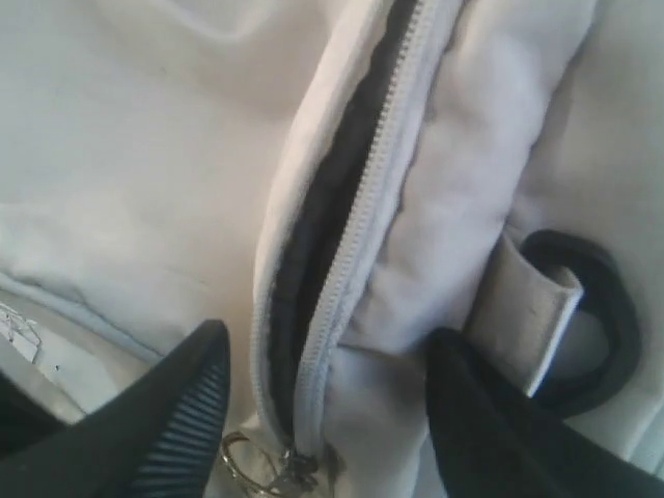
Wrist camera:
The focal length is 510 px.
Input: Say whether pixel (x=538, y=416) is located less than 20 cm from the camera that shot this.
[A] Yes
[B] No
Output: A
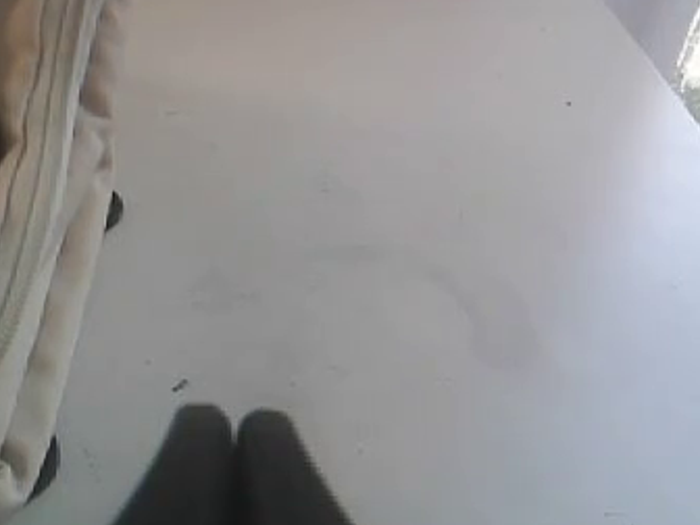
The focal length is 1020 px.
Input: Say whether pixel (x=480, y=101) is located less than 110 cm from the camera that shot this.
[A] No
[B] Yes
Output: B
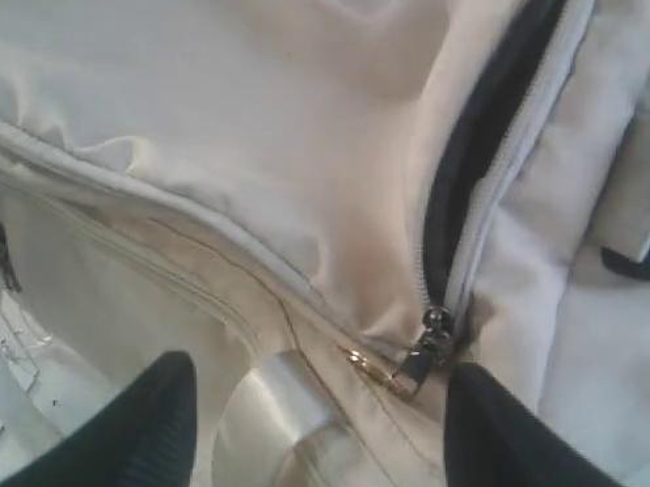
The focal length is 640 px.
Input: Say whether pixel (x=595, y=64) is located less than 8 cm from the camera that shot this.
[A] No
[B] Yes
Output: A
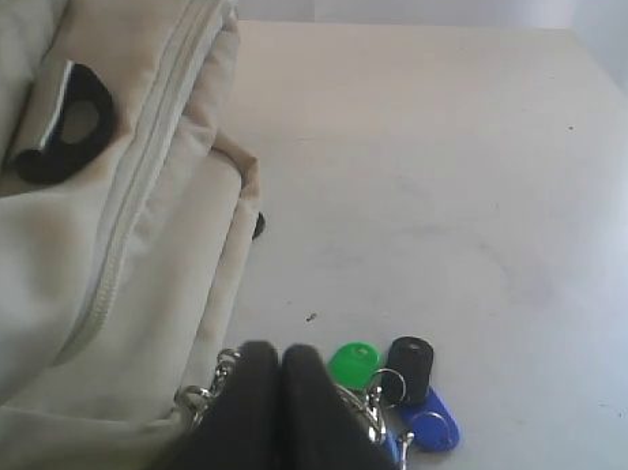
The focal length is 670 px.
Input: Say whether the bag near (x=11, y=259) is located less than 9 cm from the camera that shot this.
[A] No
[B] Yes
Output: A
